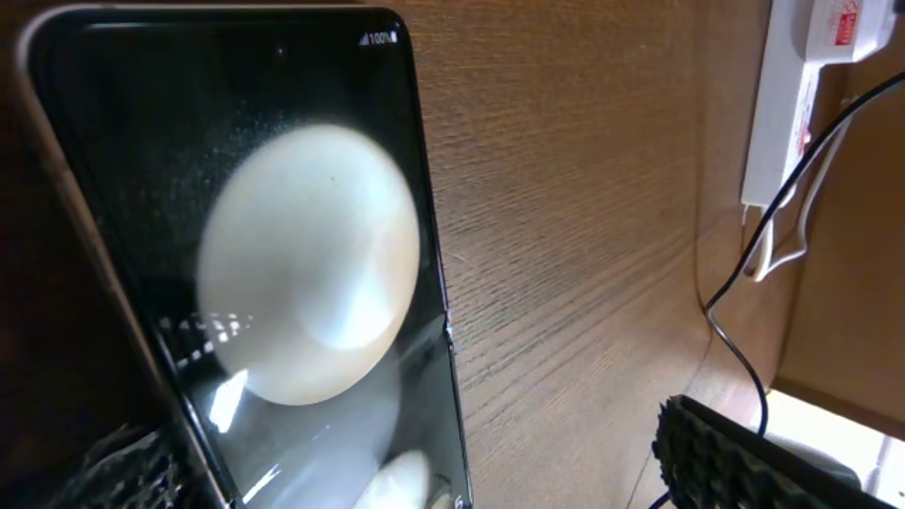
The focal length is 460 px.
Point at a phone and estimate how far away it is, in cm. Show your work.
Location: (283, 255)
Opposite edges: (102, 279), (437, 234)
Size in pixels = sqrt((437 - 102)^2 + (279 - 234)^2) = 338 px
Actual size ≈ 7.0 cm
Distance from the camera = focal length * actual size / size in pixels = 460 * 7.0 / 338 = 9.5 cm
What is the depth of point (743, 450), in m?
0.072
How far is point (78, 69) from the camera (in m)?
0.063
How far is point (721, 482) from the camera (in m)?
0.078
